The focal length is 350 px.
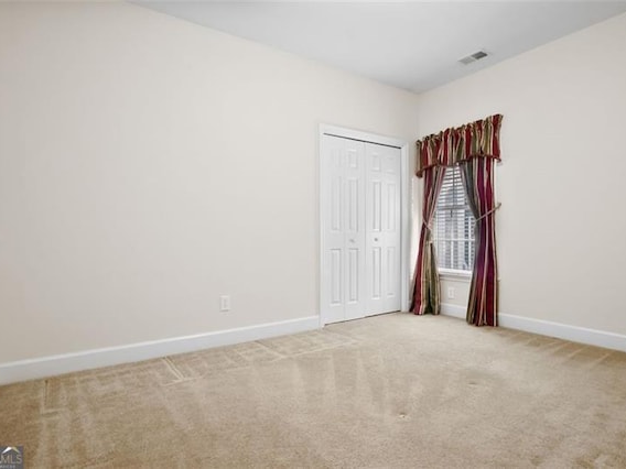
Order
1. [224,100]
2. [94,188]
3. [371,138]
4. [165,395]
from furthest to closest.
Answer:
[371,138] > [224,100] > [94,188] > [165,395]

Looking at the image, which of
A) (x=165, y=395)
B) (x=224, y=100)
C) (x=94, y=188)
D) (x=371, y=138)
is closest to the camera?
(x=165, y=395)

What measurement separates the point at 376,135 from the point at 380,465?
3.59m

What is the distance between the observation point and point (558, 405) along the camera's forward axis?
2.04 meters

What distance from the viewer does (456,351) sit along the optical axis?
2997 mm

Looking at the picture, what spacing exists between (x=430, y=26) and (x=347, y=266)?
2.50 metres

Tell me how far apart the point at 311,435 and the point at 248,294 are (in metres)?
1.77

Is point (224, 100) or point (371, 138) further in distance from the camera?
point (371, 138)

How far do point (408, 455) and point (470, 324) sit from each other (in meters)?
2.70

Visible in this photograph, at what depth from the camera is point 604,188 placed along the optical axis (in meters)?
3.12

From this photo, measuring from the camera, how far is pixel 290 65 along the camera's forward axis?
3616 millimetres

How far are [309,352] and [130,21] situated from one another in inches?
120

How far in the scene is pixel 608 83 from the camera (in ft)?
10.2

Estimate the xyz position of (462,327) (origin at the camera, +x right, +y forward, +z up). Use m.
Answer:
(1.60, 3.81, -1.00)

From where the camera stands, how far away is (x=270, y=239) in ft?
11.4

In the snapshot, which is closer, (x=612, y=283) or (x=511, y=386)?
(x=511, y=386)

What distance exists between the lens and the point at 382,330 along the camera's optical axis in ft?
12.0

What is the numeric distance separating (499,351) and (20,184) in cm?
388

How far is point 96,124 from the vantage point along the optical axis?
264 centimetres

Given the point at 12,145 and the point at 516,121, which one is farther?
the point at 516,121

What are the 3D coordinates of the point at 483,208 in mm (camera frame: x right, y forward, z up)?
(1888, 3932, 287)

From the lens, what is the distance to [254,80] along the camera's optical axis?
133 inches

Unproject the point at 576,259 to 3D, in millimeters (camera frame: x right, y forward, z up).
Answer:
(2441, 3292, -230)
